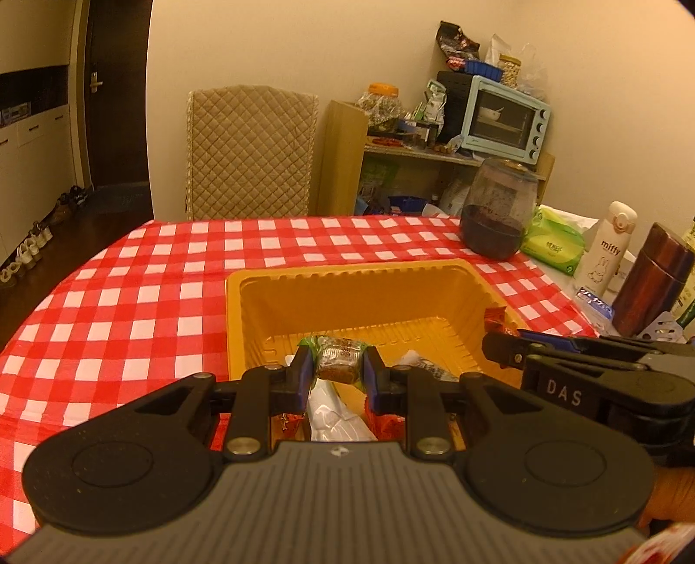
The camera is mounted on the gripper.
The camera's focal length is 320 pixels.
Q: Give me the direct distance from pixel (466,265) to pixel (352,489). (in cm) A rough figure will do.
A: Roughly 35 cm.
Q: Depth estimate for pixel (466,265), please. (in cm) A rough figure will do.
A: It's roughly 36 cm from the lens.
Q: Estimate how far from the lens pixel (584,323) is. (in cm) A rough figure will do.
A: It's roughly 39 cm from the lens.
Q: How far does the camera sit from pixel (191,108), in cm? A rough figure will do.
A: It's about 83 cm away.
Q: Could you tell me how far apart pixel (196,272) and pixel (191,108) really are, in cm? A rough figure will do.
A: Estimated: 73 cm.
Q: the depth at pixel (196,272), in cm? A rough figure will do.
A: 39 cm from the camera.
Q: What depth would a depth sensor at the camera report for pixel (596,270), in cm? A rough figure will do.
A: It's about 44 cm away.
